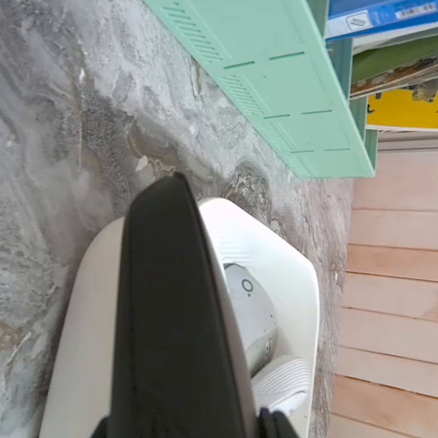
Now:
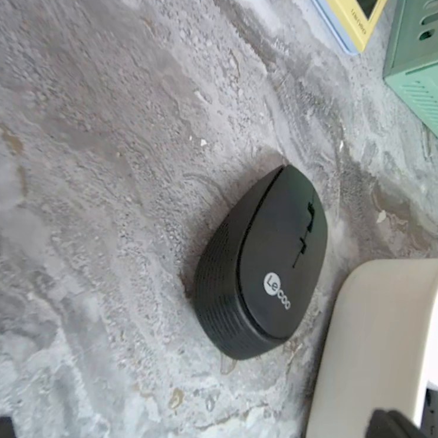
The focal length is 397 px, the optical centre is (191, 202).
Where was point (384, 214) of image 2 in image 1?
[145, 160]
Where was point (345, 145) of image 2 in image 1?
[87, 75]
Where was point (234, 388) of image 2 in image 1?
out of view
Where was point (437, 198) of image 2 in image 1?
[208, 140]
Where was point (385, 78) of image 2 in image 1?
out of view
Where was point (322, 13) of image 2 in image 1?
out of view
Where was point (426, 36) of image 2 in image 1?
out of view
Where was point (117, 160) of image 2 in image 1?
out of view
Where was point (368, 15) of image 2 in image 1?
out of view
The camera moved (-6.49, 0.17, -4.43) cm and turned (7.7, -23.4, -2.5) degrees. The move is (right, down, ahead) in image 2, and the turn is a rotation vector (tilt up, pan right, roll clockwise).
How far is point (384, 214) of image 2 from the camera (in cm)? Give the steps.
Same point in image 1: (145, 160)
Lens distortion: small
With the camera's turn undone = (145, 160) rotated by (-7.7, 23.4, 2.5) degrees = (312, 215)
Shift in x = 312 - 384 = -72 px
Pixels from centre = 312 - 191 = 121 px
Depth = (focal length · move right - pixels from centre · move ahead) / shift = (397 · (-6.49) - 121 · (-4.43)) / (-72) = (-2576.53 - (-536.03)) / (-72) = -2040.5 / (-72) = 28.3 cm
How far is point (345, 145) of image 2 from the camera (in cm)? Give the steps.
Same point in image 1: (87, 75)
Lens distortion: small, but non-square pixels can throw off triangulation
Estimated depth ≈ 26.0 cm
